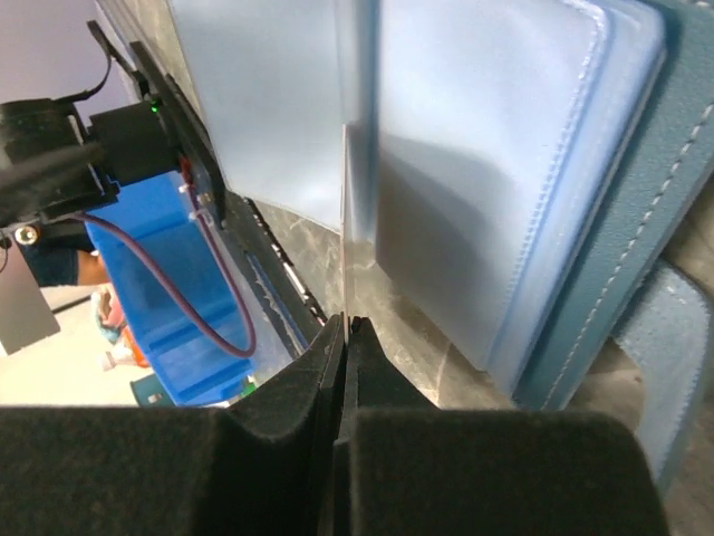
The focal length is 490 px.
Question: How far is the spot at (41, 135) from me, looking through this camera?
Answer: About 14.1 inches.

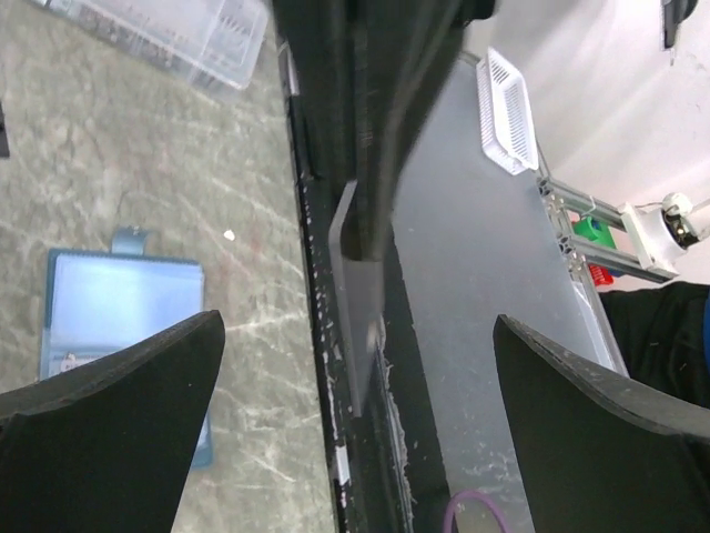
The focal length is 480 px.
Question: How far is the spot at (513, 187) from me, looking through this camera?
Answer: About 31.5 inches.

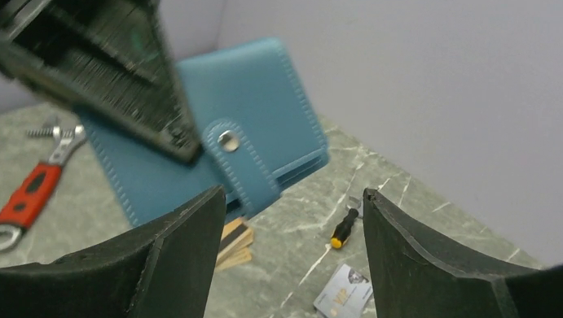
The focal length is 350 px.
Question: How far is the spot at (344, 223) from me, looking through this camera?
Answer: About 21.8 inches.

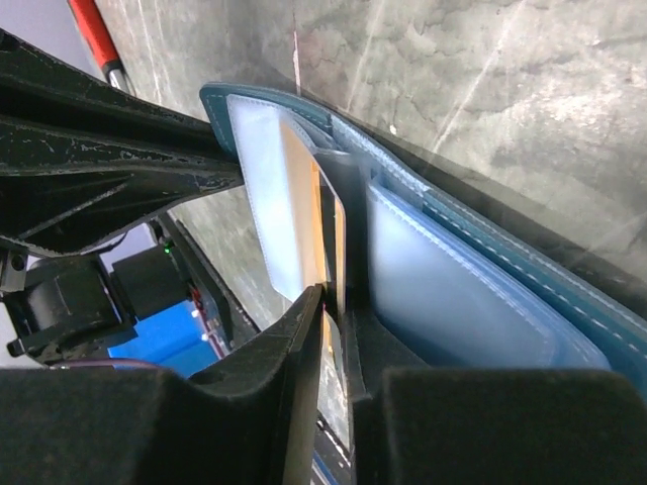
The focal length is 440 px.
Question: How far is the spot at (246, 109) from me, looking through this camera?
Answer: About 5.6 inches.

